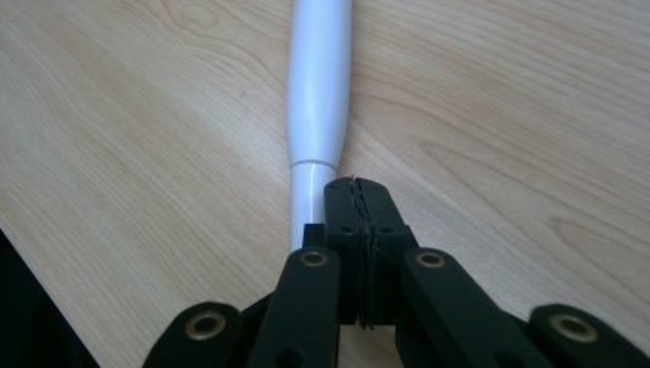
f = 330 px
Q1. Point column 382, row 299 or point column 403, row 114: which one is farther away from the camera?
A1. point column 403, row 114

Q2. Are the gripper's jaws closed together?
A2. Yes, they are closed.

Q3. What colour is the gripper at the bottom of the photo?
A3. Black

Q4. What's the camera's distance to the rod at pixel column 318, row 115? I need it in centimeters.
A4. 12.4 centimeters

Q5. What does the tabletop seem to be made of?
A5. It seems to be made of light wood or a wood-look laminate.

